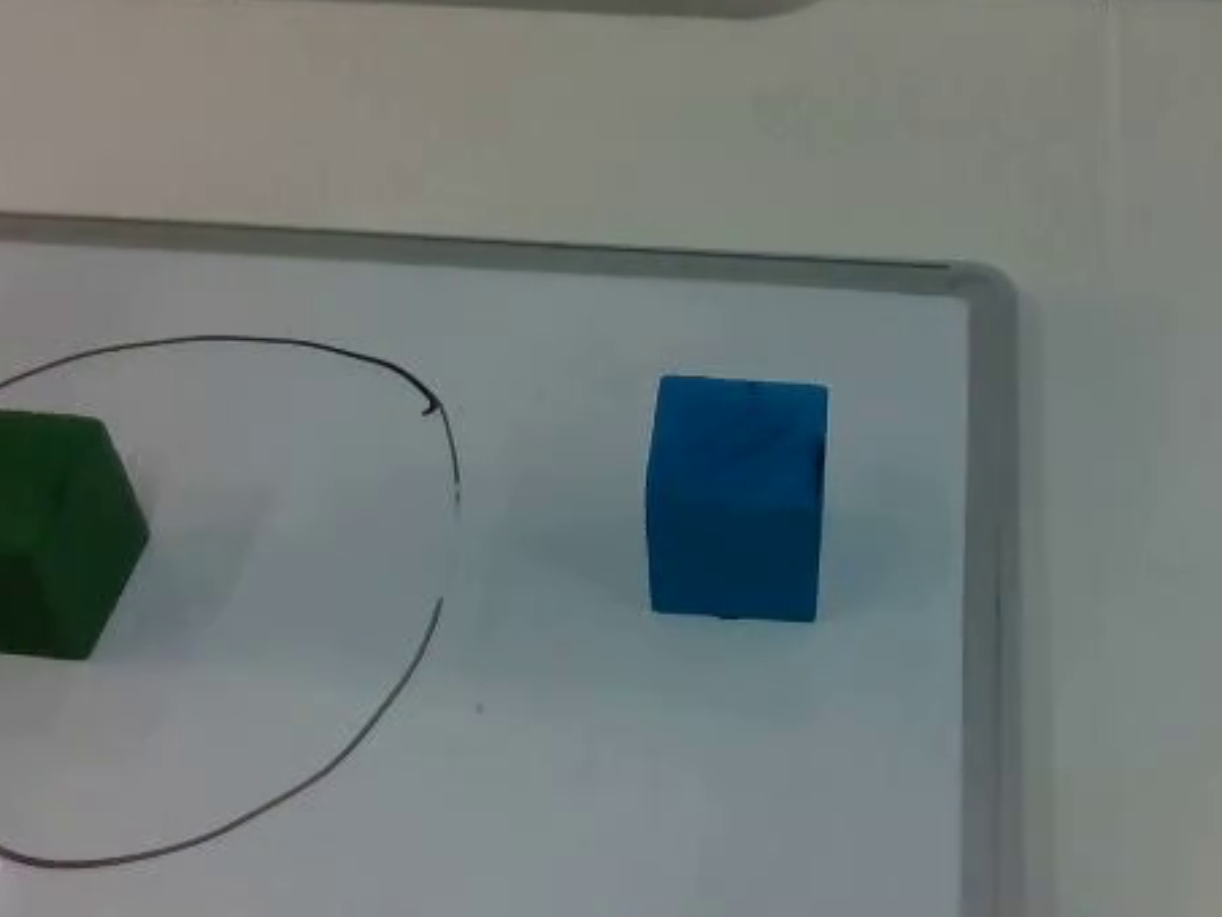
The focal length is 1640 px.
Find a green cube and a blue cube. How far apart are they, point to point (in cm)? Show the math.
Green cube: pixel (20, 534), depth ~ 43.4 cm
Blue cube: pixel (736, 501), depth ~ 44.2 cm
Difference across the image ~ 18.7 cm
Depth difference = 44.2 - 43.4 = 0.8 cm
Straight-line distance = sqrt(difference across the image**2 + depth difference**2) = sqrt(18.7**2 + 0.8**2) = 18.7 cm
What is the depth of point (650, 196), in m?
0.619
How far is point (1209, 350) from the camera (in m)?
0.561
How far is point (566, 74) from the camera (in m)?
0.673
